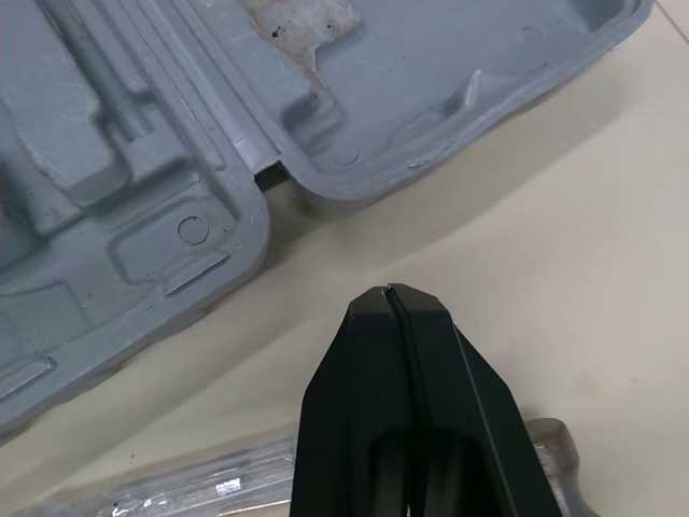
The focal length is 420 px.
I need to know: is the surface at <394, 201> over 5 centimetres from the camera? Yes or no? yes
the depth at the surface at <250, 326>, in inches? 4.6 inches
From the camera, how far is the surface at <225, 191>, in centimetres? 10.9 centimetres
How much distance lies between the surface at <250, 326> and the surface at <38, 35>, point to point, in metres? 0.097 metres
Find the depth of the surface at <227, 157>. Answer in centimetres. 10.8 centimetres
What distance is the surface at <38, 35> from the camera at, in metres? 0.112 metres
